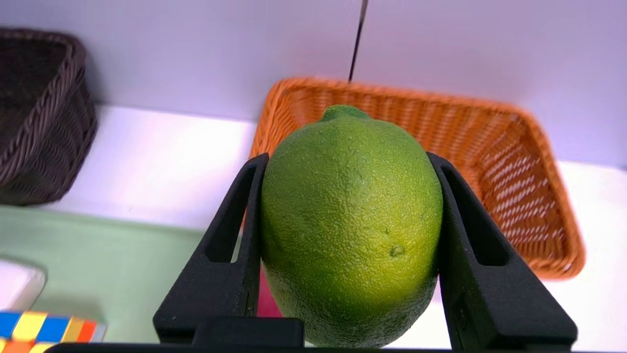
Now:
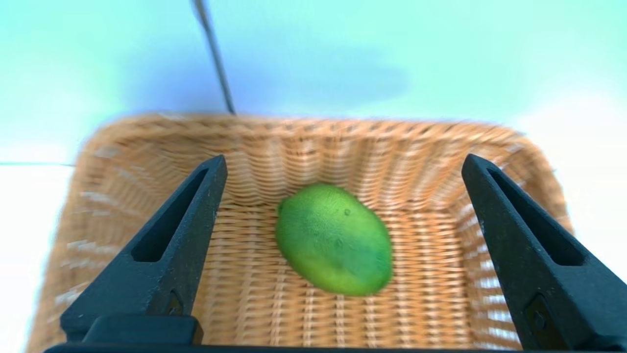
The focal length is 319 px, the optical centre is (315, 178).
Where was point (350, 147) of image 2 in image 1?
[414, 106]
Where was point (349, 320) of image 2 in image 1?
hidden
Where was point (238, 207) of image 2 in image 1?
hidden
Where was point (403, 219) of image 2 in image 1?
hidden
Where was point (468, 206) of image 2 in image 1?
[487, 162]
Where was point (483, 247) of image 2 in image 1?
[497, 184]
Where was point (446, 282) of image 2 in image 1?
hidden
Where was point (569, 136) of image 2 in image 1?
[554, 121]
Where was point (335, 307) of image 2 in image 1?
hidden
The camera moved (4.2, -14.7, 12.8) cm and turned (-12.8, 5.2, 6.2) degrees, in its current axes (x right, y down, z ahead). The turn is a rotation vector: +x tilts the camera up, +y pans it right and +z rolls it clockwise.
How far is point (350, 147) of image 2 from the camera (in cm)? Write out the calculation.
In image 1: (414, 106)
Lens distortion: small
With the camera's turn undone = (414, 106) rotated by (12.8, -5.2, -6.2) degrees = (377, 19)
Parallax in y = 19 - 147 = -128 px
Pixels from centre = 19 - 178 = -159 px
Depth = (focal length · move down - pixels from centre · move ahead) / parallax = (319 · (-14.7) - (-159) · 12.8) / (-128) = (-4689.3 - (-2035.2)) / (-128) = -2654.1 / (-128) = 20.7 cm
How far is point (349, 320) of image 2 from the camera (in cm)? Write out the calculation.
In image 1: hidden, so can't triangulate
Estimated depth ≈ 23.3 cm
